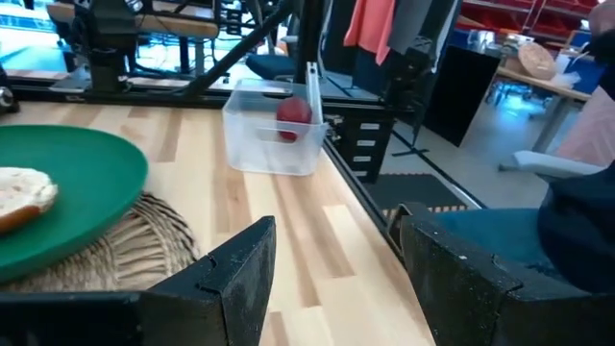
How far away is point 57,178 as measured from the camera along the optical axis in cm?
33.6

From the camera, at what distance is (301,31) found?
0.596 metres

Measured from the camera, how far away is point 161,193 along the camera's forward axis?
0.363 metres

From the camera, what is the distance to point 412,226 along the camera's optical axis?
97 millimetres

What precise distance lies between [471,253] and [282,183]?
0.356m

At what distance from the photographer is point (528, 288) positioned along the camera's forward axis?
58 mm

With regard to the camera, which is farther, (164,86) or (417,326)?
(164,86)

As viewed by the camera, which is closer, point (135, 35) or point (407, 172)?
point (135, 35)

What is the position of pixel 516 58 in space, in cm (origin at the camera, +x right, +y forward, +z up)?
(178.8, 267.6, 102.7)

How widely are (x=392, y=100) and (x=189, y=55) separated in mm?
2813

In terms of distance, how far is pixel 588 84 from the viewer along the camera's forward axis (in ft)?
7.185

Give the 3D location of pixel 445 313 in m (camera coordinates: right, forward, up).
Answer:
(0.034, 0.079, -0.035)

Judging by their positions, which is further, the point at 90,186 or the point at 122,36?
the point at 122,36

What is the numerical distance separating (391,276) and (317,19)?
493 millimetres

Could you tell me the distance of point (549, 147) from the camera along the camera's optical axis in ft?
9.032

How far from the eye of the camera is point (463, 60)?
297.6 centimetres

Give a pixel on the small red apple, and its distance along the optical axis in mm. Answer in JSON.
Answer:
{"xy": [293, 114], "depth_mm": 509}

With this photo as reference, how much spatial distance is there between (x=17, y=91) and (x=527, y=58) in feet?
10.335
